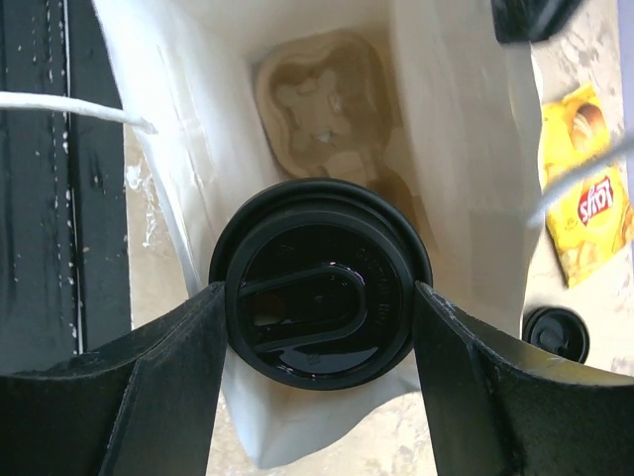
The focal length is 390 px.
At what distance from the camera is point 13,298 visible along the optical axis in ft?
0.996

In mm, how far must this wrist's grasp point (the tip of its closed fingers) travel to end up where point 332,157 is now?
136

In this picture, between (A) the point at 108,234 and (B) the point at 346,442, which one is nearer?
(A) the point at 108,234

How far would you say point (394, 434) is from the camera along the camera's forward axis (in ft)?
1.418

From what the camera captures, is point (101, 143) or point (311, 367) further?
point (101, 143)

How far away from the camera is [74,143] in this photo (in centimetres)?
32.6

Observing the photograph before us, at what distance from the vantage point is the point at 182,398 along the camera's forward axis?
0.092m

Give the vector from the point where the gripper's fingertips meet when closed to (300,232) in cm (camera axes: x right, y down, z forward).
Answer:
(-0.7, -2.2, -0.7)

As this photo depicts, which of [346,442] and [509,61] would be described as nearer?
[509,61]

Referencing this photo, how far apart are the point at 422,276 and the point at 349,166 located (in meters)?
0.135

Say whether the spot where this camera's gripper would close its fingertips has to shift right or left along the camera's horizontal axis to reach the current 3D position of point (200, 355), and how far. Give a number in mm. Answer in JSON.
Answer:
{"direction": "left", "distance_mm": 32}

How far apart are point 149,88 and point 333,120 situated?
12.7 cm

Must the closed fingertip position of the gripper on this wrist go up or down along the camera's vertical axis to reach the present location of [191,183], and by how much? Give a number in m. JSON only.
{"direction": "up", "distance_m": 0.044}

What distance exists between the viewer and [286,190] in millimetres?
145

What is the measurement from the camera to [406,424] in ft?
1.440

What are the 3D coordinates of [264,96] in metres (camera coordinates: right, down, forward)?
(-0.037, -0.091, 0.241)

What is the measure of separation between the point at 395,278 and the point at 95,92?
1.081 feet

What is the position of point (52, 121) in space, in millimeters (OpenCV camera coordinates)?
(-225, -101, 318)

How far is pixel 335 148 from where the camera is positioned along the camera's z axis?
0.847ft

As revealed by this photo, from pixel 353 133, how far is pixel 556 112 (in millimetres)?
406

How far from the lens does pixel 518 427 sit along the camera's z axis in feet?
0.210

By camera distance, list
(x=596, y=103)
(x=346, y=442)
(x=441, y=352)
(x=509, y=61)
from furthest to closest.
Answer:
(x=596, y=103) → (x=346, y=442) → (x=509, y=61) → (x=441, y=352)

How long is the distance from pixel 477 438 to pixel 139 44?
16.6 cm

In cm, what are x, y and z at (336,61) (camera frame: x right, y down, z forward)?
(0.7, -10.9, 23.2)

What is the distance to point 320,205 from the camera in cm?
14.2

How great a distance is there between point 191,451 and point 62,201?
0.986 ft

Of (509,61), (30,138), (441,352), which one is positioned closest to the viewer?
(441,352)
